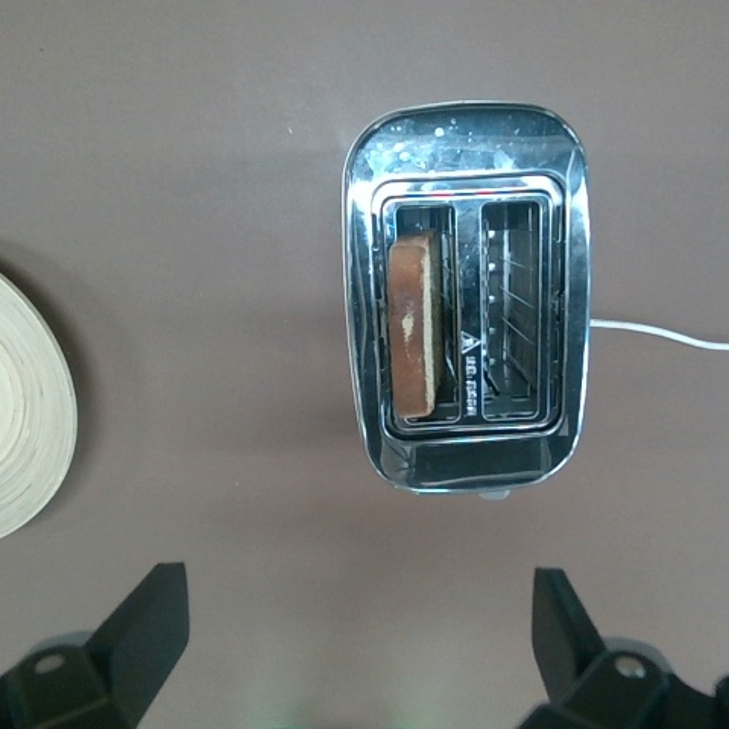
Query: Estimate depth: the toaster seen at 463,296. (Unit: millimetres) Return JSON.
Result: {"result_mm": 367}
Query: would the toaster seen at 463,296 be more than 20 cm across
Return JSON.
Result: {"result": false}
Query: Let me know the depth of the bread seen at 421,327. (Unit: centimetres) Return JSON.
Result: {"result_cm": 31.7}
